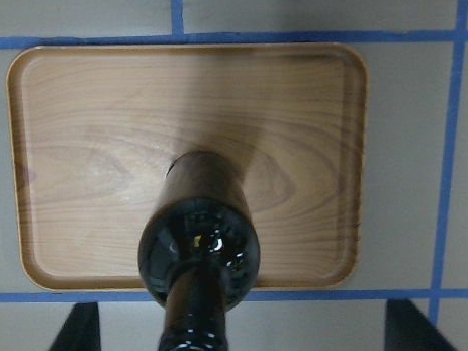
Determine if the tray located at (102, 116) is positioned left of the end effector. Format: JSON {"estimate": true}
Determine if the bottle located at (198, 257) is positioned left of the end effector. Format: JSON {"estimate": true}
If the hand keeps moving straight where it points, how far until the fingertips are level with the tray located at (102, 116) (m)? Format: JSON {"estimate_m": 0.260}
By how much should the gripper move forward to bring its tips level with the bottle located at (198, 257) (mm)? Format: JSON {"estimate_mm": 88}
